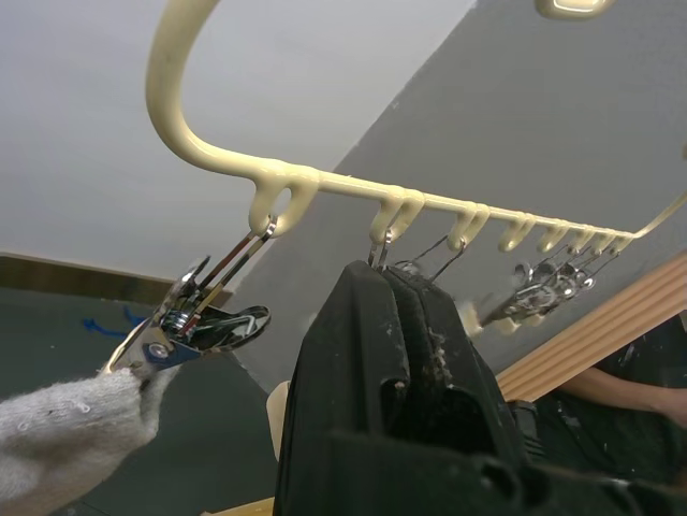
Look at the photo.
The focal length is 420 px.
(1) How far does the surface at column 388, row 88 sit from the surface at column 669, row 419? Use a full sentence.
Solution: The surface at column 669, row 419 and the surface at column 388, row 88 sit about 91.9 cm from each other.
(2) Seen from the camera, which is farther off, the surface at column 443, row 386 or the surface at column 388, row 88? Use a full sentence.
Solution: As for the surface at column 443, row 386 and the surface at column 388, row 88, the farther away is the surface at column 388, row 88.
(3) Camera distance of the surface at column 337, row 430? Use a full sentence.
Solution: By my estimate, the surface at column 337, row 430 is 6.3 cm from the camera.
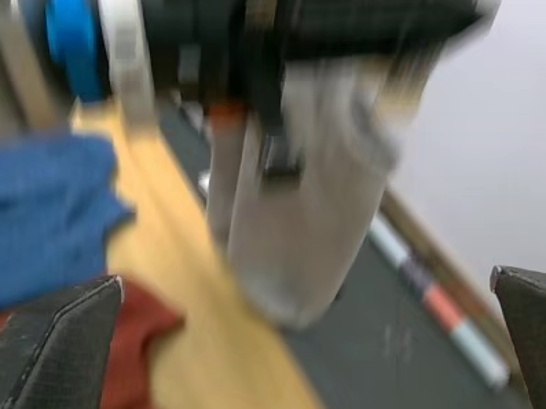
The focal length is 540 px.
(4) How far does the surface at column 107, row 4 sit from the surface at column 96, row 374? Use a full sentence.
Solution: The surface at column 96, row 374 and the surface at column 107, row 4 sit about 11.1 cm from each other.
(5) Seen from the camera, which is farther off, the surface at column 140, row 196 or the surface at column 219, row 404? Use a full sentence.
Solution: As for the surface at column 140, row 196 and the surface at column 219, row 404, the farther away is the surface at column 140, row 196.
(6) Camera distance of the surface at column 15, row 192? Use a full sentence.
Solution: By my estimate, the surface at column 15, row 192 is 39.4 cm from the camera.
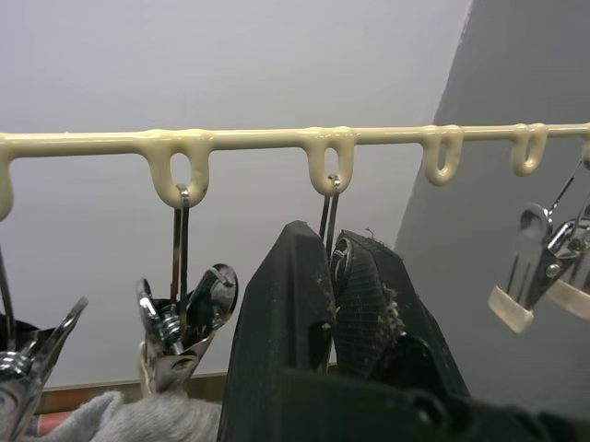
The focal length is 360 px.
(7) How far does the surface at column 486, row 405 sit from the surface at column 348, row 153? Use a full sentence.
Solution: The surface at column 348, row 153 and the surface at column 486, row 405 sit about 9.5 cm from each other.
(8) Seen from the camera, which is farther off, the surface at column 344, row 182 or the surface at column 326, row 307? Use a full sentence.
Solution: As for the surface at column 344, row 182 and the surface at column 326, row 307, the farther away is the surface at column 344, row 182.
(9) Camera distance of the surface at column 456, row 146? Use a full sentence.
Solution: By my estimate, the surface at column 456, row 146 is 14.7 cm from the camera.
